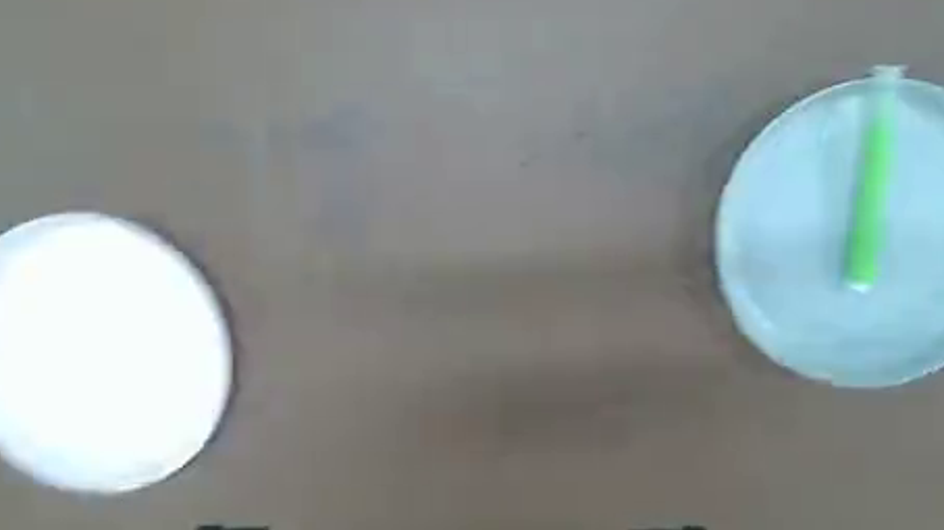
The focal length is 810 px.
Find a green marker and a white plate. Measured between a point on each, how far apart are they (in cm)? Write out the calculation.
Green marker: at (866, 202), depth: about 47.8 cm
White plate: at (88, 350), depth: about 52.6 cm
Difference in the image plane: about 49.7 cm
Depth difference = 52.6 - 47.8 = 4.8 cm
Distance = sqrt(difference in the image plane^2 + depth difference^2) = sqrt(49.7^2 + 4.8^2) = 49.9 cm
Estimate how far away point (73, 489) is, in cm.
53.6
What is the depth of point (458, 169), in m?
0.500
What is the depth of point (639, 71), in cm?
48.5
